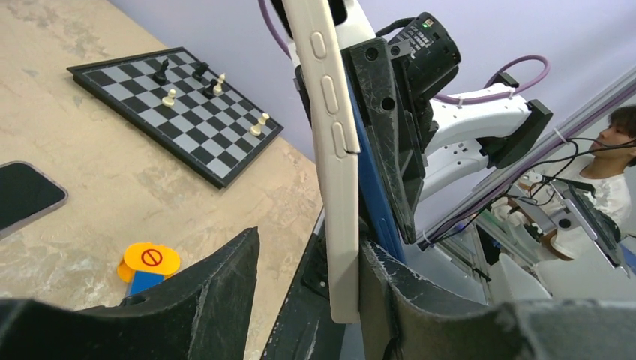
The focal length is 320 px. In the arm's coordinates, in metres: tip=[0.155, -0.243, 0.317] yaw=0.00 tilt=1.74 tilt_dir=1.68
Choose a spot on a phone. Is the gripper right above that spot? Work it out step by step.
Phone: at (34, 196)
Spot straight below the gripper: below the picture
Gap right in the picture ~ -0.197 m
Gap up in the picture ~ 0.187 m
Picture right, in the arm's axes = (cos(yaw), sin(yaw)) = (cos(0.00), sin(0.00)) = (1.000, 0.000)
Picture up, in the arm's axes = (-sin(yaw), cos(yaw)) = (0.000, 1.000)
Move = gap right * picture right + gap up * picture up = -0.197 * (1.000, 0.000) + 0.187 * (0.000, 1.000) = (-0.197, 0.187) m
New position = tip + move = (0.155, -0.243) + (-0.197, 0.187) = (-0.042, -0.056) m
Length of the move = sqrt((-0.197)**2 + 0.187**2) = 0.272 m
Lined up (within 0.02 m)? 0.272 >= 0.02, so no
